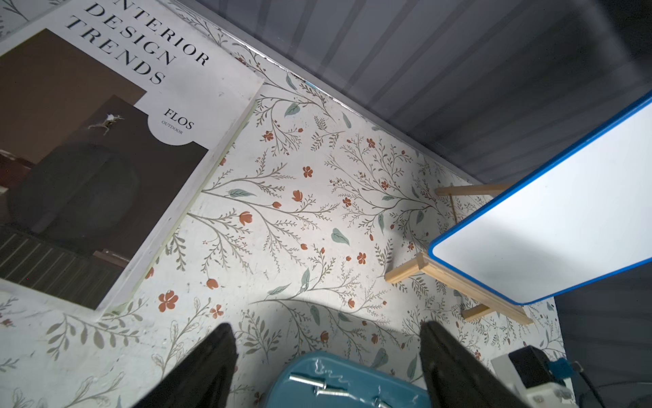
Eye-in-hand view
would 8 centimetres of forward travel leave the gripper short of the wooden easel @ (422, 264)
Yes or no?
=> yes
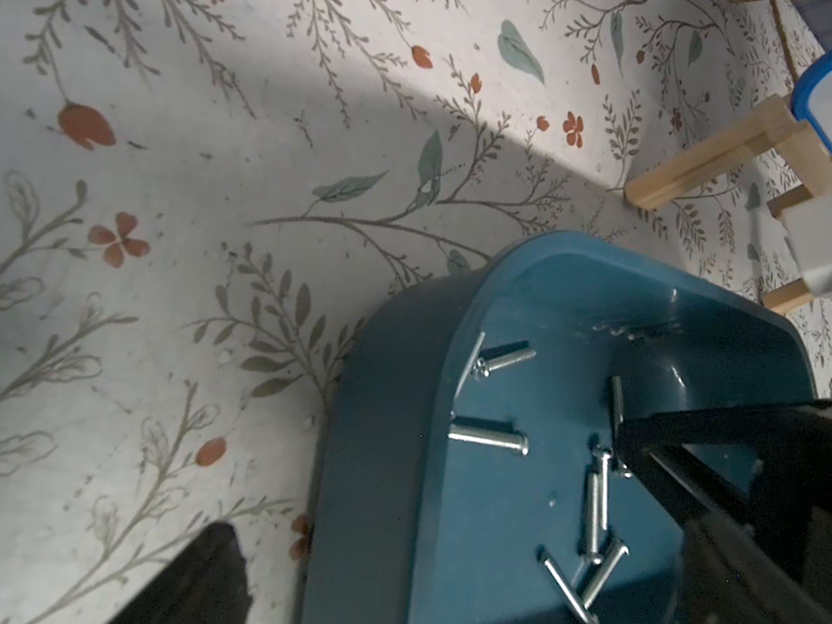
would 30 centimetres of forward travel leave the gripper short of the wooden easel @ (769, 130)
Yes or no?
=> no
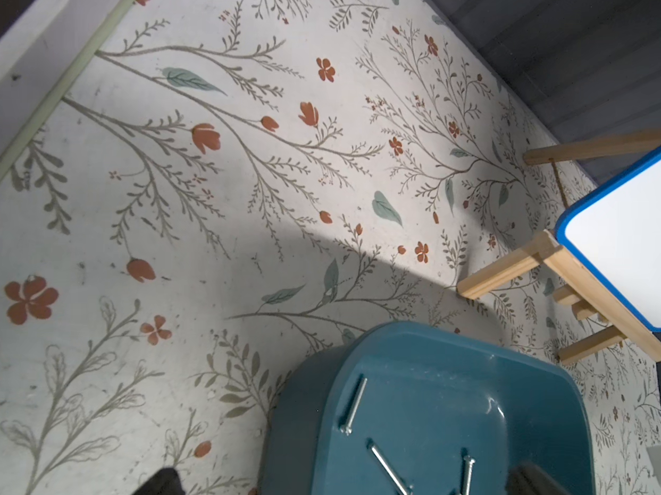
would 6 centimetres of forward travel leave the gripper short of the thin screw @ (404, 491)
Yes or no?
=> yes
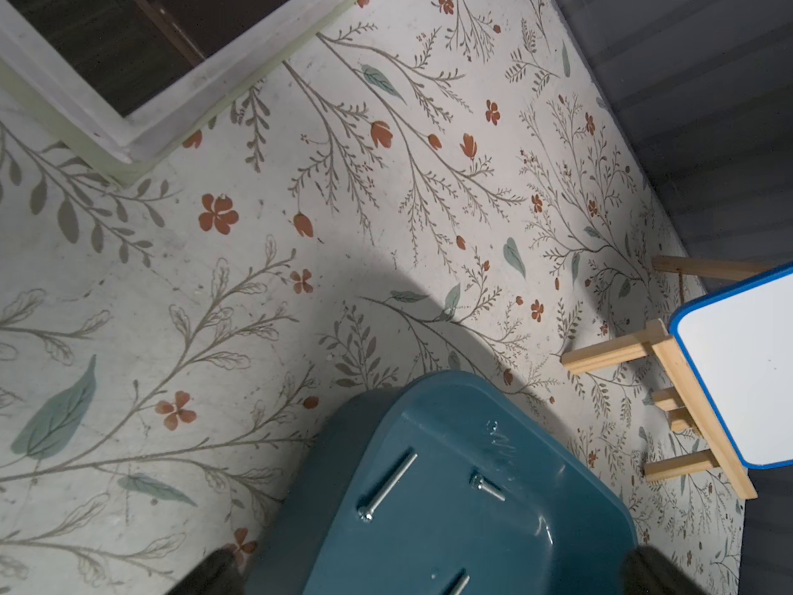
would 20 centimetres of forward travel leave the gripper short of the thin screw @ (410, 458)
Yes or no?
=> no
